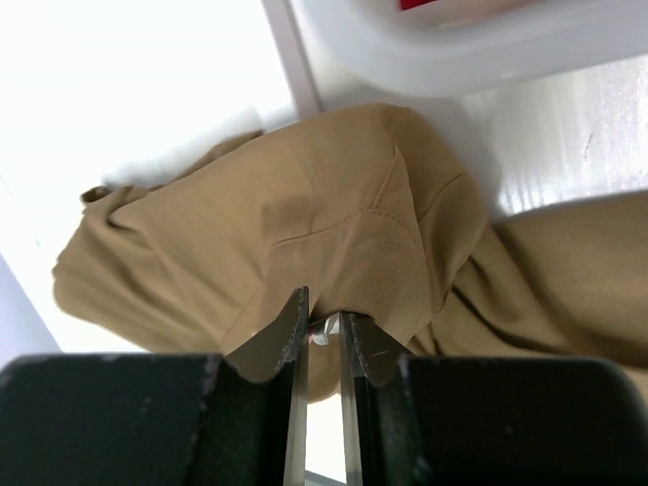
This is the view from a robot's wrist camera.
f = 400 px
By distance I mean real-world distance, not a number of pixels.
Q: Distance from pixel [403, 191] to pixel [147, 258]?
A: 208 millimeters
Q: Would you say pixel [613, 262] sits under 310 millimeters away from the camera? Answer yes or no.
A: yes
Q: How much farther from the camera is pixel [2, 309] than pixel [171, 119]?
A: 409 millimeters
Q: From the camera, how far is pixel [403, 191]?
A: 178 millimeters
